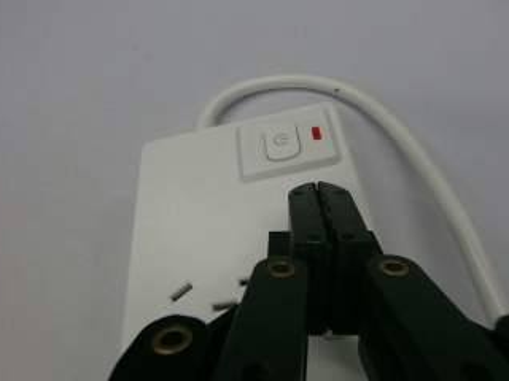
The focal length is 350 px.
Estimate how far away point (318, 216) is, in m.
0.09
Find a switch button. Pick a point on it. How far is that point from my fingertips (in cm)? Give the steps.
Where the fingertips would meet: at (314, 210), depth: about 11.2 cm
Switch button: at (282, 140), depth: about 13.4 cm
Ahead = object depth - fingertip depth = 13.4 - 11.2 = 2.2 cm
Right of the fingertips: about -1.1 cm
Down from the fingertips: about -2.6 cm
Total distance = sqrt(ahead^2 + right^2 + down^2) = sqrt(2.2^2 + (-1.1)^2 + (-2.6)^2) = 3.6 cm
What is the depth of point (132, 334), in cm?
10.6
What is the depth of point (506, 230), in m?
0.13
